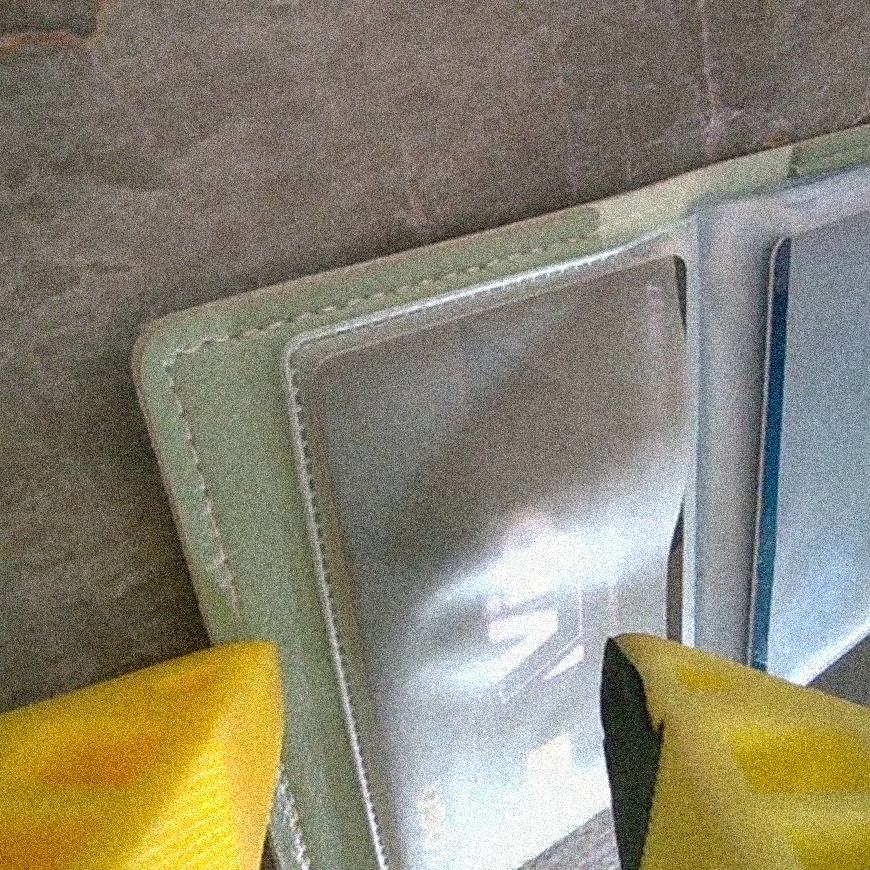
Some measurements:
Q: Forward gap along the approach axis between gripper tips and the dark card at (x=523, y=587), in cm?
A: 1.6
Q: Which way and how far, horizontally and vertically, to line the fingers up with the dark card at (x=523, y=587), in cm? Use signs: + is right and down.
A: [+1.1, +0.0]
